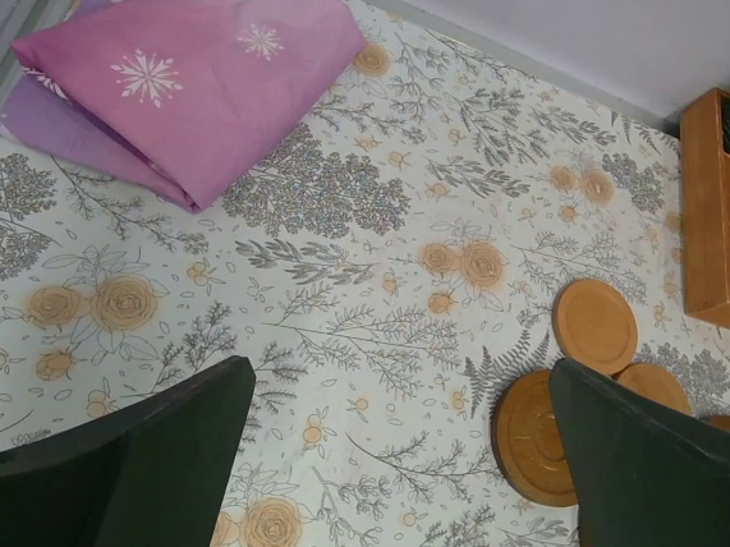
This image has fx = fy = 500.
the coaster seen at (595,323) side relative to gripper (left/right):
right
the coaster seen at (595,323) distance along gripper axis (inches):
7.7
